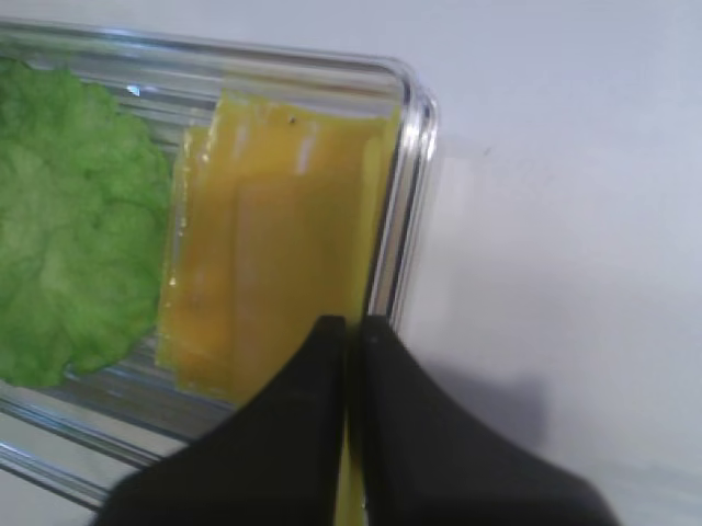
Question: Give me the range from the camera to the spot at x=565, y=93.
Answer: 0.174 m

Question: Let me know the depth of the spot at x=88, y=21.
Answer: 0.233 m

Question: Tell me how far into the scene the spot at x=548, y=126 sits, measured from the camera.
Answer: 0.176 m

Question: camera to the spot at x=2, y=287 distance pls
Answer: 0.205 m

